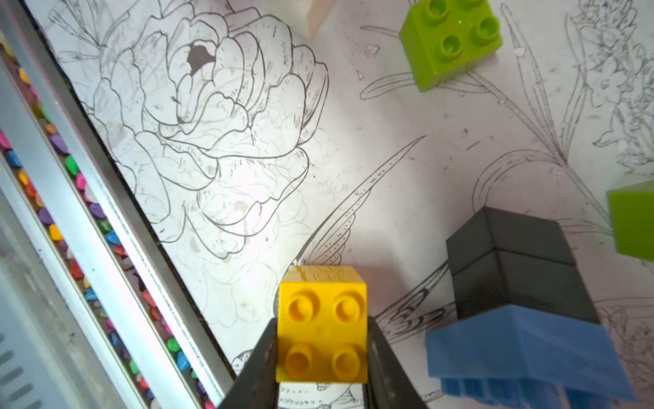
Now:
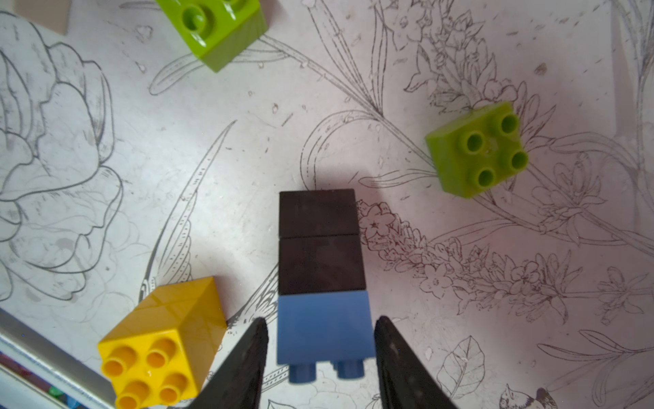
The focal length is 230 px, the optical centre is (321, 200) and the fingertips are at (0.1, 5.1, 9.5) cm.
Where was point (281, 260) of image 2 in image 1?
[496, 271]
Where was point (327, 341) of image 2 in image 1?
[572, 367]
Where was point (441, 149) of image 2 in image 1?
[627, 208]
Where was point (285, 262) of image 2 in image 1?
[508, 273]
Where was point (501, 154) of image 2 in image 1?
out of view
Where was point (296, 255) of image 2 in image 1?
[517, 269]
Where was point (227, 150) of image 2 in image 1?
[410, 159]
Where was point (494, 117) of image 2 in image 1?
out of view
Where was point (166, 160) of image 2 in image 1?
[353, 155]
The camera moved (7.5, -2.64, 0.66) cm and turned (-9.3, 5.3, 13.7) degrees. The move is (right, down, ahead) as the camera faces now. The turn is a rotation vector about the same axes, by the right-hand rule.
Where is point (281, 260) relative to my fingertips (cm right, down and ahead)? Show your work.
Same point in image 1: (496, 271)
Lens distortion: small
With the camera's turn undone = (496, 271) rotated by (9.3, -5.3, -13.7) degrees = (468, 192)
Shift in x = 468 - 281 = 187 px
Pixels from centre = 468 - 321 = 147 px
Depth = (focal length × move right - pixels from centre × move ahead) / shift = (230 × 7.5 - 147 × 0.66) / 187 = (1725 - 97.02) / 187 = 1627.98 / 187 = 8.7 cm
Right of the camera ≈ -1.5 cm
Down from the camera ≈ 2.1 cm
From the fingertips = (right, down, depth) - fingertips = (-1.5, 2.1, 8.7) - (0.1, 5.1, 9.5) = (-1.6, -3.0, -0.8) cm
Would closing now pinch that exact spot? no
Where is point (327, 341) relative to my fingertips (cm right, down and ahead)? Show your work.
Same point in image 1: (572, 367)
Lens distortion: small
With the camera's turn undone = (572, 367) rotated by (9.3, -5.3, -13.7) degrees = (537, 255)
Shift in x = 537 - 327 = 210 px
Pixels from centre = 537 - 321 = 216 px
Depth = (focal length × move right - pixels from centre × move ahead) / shift = (230 × 7.5 - 216 × 0.66) / 210 = (1725 - 142.56) / 210 = 1582.44 / 210 = 7.5 cm
Right of the camera ≈ 0.2 cm
Down from the camera ≈ 4.3 cm
From the fingertips = (right, down, depth) - fingertips = (0.2, 4.3, 7.5) - (0.1, 5.1, 9.5) = (0.1, -0.8, -2.0) cm
Would closing now pinch that exact spot? maybe
